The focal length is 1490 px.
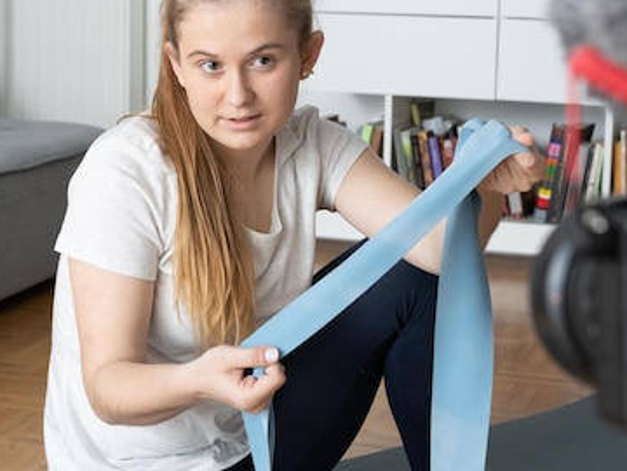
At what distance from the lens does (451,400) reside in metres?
1.66

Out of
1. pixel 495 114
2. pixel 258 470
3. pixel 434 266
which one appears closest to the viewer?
pixel 258 470

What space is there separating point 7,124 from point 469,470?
2356 mm

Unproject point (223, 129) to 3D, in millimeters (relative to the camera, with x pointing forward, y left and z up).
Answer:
(1561, 94, 111)

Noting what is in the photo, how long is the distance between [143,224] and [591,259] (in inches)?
41.2

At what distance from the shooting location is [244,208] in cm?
174

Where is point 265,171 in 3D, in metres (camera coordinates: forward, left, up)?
(1.77, 0.06, 0.08)

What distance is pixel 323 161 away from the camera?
1818mm

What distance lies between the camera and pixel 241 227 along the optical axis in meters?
1.71

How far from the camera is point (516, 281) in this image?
12.3ft

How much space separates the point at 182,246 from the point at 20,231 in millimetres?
1818

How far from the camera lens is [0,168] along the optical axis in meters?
3.26

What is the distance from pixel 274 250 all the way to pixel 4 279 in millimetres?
1659

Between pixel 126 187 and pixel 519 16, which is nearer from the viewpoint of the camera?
pixel 126 187

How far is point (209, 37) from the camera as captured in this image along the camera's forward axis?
1.54 meters

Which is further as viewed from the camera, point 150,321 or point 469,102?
point 469,102

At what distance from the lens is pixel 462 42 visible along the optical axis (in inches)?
151

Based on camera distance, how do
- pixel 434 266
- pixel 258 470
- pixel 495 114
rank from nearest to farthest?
1. pixel 258 470
2. pixel 434 266
3. pixel 495 114

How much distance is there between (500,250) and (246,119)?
2.54 meters

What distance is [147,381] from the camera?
1.39 m

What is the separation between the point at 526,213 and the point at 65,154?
1.30m

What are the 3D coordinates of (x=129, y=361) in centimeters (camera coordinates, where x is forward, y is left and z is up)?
(147, 18, -12)

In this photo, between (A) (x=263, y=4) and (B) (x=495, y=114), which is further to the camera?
(B) (x=495, y=114)
